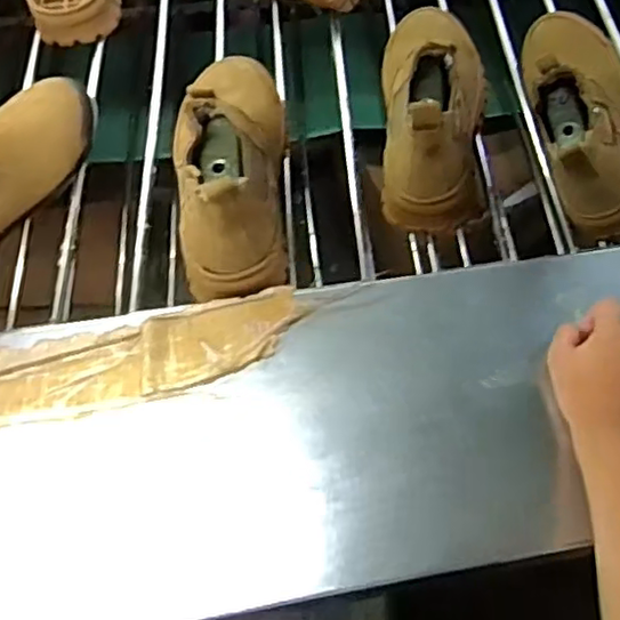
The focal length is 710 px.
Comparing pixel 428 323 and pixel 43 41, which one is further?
pixel 43 41

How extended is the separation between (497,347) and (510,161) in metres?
0.850

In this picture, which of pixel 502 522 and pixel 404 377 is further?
pixel 404 377

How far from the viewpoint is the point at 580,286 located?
623 millimetres

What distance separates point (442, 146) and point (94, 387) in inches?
13.97

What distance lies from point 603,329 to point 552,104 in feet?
0.760

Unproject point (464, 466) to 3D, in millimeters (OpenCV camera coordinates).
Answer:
(124, 120, 573)

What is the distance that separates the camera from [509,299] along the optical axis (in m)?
0.626

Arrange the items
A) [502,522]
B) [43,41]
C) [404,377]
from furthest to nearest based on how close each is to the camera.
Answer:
[43,41] > [404,377] > [502,522]

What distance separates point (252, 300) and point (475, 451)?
0.751 feet

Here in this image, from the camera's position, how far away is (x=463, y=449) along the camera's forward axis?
0.578 m

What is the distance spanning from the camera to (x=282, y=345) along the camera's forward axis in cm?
63.1

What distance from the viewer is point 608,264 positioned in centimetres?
62.4

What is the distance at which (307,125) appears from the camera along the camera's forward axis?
1.228 metres

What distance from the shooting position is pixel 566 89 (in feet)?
2.083

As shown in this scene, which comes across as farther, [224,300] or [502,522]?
[224,300]

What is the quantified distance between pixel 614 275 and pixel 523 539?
0.803 ft

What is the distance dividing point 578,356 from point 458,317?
0.377ft

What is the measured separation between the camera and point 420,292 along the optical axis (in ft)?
2.102

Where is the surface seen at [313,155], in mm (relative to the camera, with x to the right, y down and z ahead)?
(8, -268, 1217)

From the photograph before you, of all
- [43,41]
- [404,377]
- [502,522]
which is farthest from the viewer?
[43,41]

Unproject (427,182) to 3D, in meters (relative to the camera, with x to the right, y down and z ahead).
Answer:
(0.109, -0.117, 0.634)

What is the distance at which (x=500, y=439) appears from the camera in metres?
0.572
